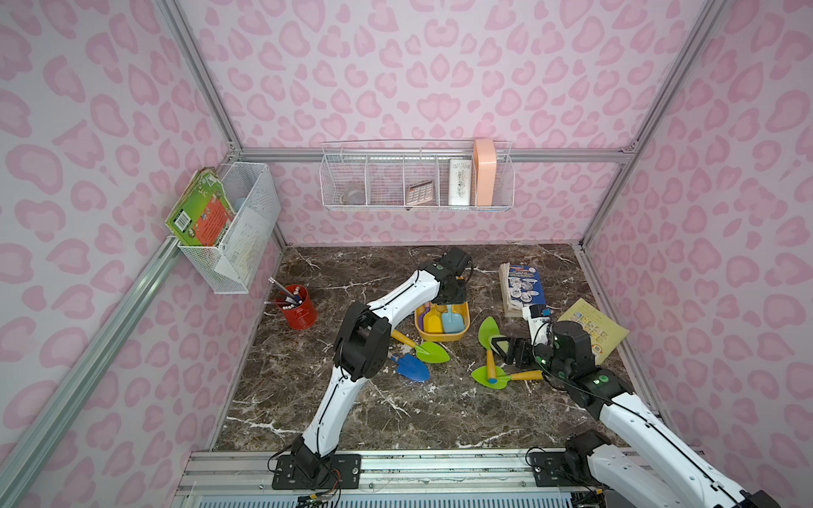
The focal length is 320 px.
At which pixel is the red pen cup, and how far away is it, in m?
(293, 300), 0.974 m
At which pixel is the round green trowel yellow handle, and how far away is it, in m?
(481, 374), 0.894 m
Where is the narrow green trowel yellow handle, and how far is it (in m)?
(489, 328), 0.985 m
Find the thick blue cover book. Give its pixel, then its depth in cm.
(521, 286), 107.3 cm
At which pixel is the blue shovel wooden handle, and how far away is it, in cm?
(410, 366), 91.8 cm
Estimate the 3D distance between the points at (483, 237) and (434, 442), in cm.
76.4
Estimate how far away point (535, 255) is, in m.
1.198
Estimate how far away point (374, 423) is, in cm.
82.4
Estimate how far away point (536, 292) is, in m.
1.059
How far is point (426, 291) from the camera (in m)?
0.680
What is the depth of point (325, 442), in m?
0.634
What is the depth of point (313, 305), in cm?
105.9
